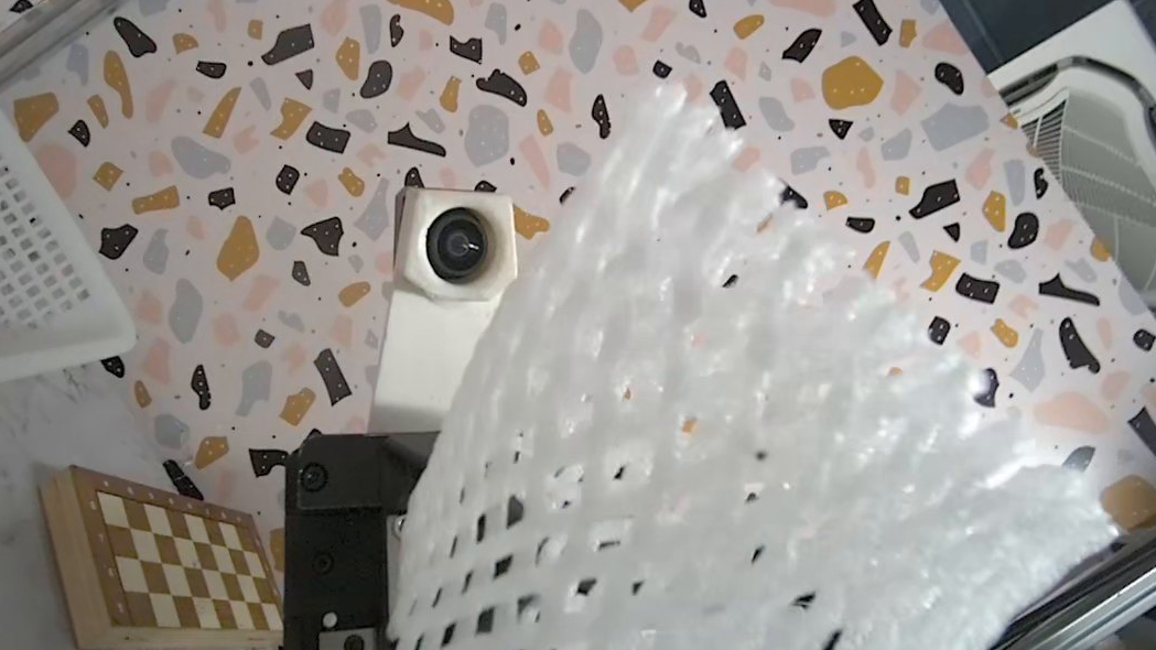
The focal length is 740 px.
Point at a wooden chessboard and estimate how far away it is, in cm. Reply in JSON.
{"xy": [165, 569], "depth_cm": 57.3}
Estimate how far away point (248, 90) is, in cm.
77.2
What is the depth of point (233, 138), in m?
0.772
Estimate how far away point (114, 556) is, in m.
0.525
